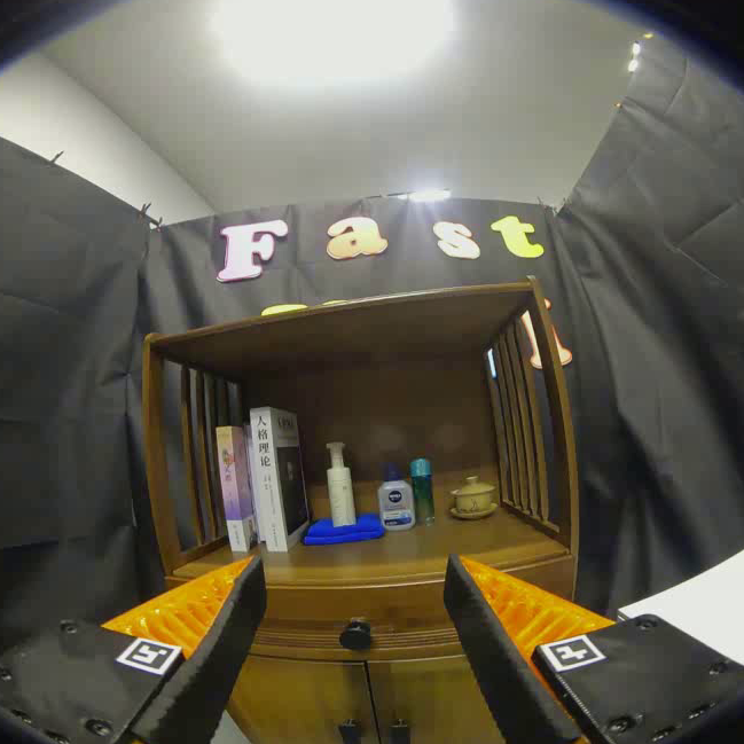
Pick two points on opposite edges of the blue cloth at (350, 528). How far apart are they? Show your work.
Physical size ≈ 12.9 cm
Opposite edges: (305, 533), (380, 525)
Size in pixels = sqrt((380 - 305)^2 + (533 - 525)^2) = 75 px
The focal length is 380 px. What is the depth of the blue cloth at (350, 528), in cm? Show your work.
Distance from the camera = focal length * physical size / size in pixels = 380 * 12.9 / 75 = 65.4 cm
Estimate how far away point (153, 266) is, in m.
1.240
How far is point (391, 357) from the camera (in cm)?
75.1
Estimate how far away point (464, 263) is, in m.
1.514
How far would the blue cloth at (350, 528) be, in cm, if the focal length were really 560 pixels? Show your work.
Distance from the camera = focal length * physical size / size in pixels = 560 * 12.9 / 75 = 96.3 cm
